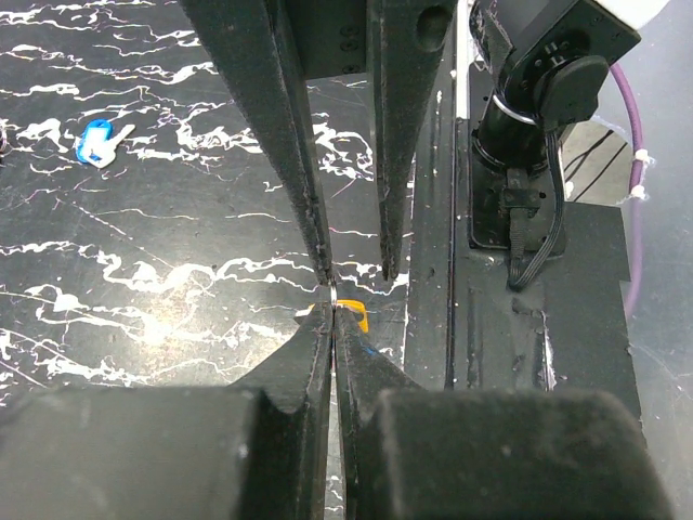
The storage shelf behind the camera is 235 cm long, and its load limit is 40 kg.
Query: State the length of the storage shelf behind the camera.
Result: The storage shelf is 235 cm long.
Query: Tell me the distance from the viewpoint to the spot at column 299, row 301. [meters] Digits only.
Result: 0.309
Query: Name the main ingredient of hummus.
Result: Chickpeas
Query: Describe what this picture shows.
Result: Black gripper fingers reach over a dark surface with white marble-like veins, with a small blue and white item at the upper left, a yellow item near the fingertips, and black robot hardware with a purple cable on the right.
Query: Find the depth of the spot at column 304, row 37. [meters] Digits only.
Result: 0.105
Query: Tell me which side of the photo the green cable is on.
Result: The cable is purple, not green, and it's on the right side.
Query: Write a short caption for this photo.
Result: Robot gripper above a black marbled surface
Query: What is the distance between the camera and the spot at column 56, row 256 in meters? Digits only.
Result: 0.335
Query: So how far away from us is the blue key seen at column 100, row 140 in this picture in meters? Digits only.
Result: 0.383
